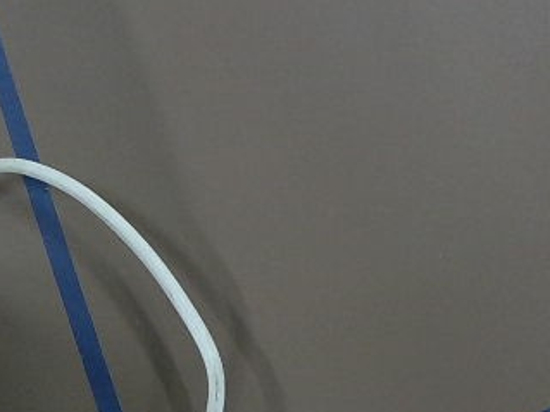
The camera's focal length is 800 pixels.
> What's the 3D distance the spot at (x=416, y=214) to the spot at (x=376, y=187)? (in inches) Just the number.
1
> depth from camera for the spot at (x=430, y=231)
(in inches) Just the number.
15
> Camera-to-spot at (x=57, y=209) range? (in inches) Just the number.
15
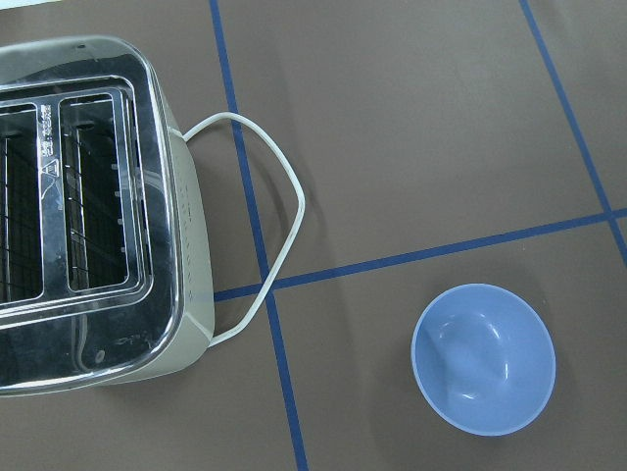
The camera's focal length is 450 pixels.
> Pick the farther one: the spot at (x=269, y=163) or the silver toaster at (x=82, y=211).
spot at (x=269, y=163)
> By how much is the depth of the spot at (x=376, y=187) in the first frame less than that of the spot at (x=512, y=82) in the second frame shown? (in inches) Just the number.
7
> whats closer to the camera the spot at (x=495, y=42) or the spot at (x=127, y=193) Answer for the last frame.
spot at (x=127, y=193)
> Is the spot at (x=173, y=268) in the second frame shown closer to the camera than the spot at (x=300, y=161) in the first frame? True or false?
True
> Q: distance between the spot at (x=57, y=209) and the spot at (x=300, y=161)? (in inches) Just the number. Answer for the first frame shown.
5
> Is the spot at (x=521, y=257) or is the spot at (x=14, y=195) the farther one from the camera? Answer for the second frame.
spot at (x=521, y=257)
